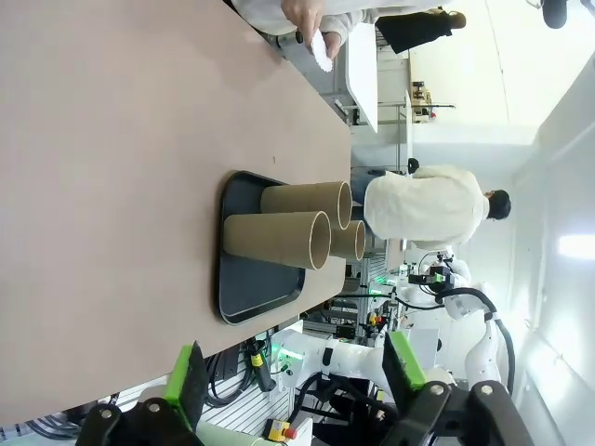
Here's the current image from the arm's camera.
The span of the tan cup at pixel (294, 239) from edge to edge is 2.8 in.
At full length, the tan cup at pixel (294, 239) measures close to 6.5 in.
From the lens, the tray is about 24.6 in away.
